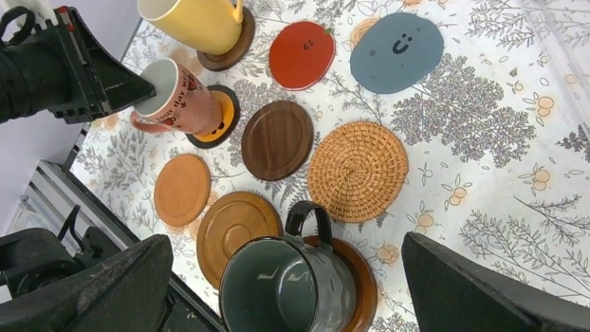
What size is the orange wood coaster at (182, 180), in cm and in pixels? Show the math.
Real size ≈ 9.0 cm
Endpoints: (182, 155), (182, 226)
Size in the image = 226 − 155 = 71 px
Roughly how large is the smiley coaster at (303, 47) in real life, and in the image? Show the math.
Real size ≈ 7.8 cm
Endpoints: (284, 87), (316, 24)
Size in the image = √((316 − 284)² + (87 − 24)²) = 71 px
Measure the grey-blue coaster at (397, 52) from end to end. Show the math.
Real size ≈ 8.5 cm
Endpoints: (363, 86), (429, 21)
Size in the image = √((429 − 363)² + (86 − 21)²) = 93 px
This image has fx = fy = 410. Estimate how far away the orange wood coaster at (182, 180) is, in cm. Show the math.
Depth = focal length × real size / size in the image = 410 × 9.0 / 71 = 52.0 cm
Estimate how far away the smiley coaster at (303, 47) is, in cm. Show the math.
Depth = focal length × real size / size in the image = 410 × 7.8 / 71 = 45.0 cm
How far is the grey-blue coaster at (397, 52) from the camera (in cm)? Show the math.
Depth = focal length × real size / size in the image = 410 × 8.5 / 93 = 37.5 cm
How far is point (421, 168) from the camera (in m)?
0.365
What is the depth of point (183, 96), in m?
0.420
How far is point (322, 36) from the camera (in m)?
0.446
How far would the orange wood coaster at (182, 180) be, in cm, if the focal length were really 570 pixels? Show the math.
Depth = focal length × real size / size in the image = 570 × 9.0 / 71 = 72.3 cm
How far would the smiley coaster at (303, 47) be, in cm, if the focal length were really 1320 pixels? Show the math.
Depth = focal length × real size / size in the image = 1320 × 7.8 / 71 = 145.0 cm
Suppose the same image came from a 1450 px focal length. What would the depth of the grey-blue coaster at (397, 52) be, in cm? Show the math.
Depth = focal length × real size / size in the image = 1450 × 8.5 / 93 = 132.5 cm
